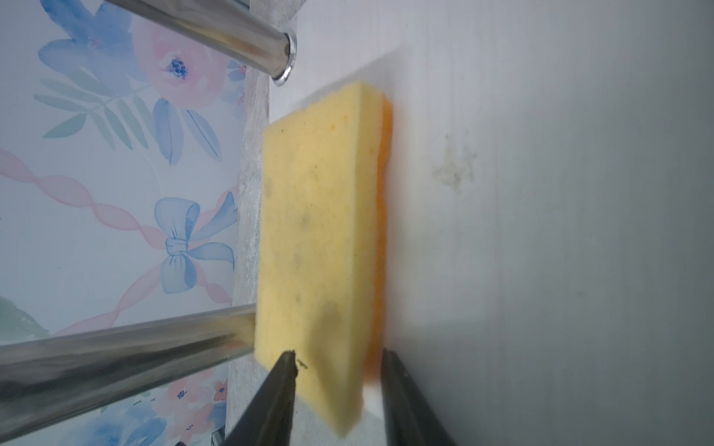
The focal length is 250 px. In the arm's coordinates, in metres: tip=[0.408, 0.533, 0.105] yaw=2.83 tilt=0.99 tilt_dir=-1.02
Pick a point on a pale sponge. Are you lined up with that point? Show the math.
Pale sponge: at (325, 147)
Spot straight below the gripper: (335, 365)
Gap right in the image: about 0.000 m
Gap up in the image: about 0.079 m
Image right, in the arm's axes = (cos(yaw), sin(yaw)) = (cos(2.83), sin(2.83)) = (-0.952, 0.307)
Image up, in the arm's axes = (-sin(yaw), cos(yaw)) = (-0.307, -0.952)
Move = gap right * image right + gap up * image up = 0.000 * (-0.952, 0.307) + 0.079 * (-0.307, -0.952) = (-0.024, -0.075) m
Goal = tip + move = (0.408, 0.533) + (-0.024, -0.075) = (0.384, 0.458) m
Distance to move = sqrt((-0.024)^2 + (-0.075)^2) = 0.079 m
Lined up (within 0.02 m)? 0.079 >= 0.02, so no
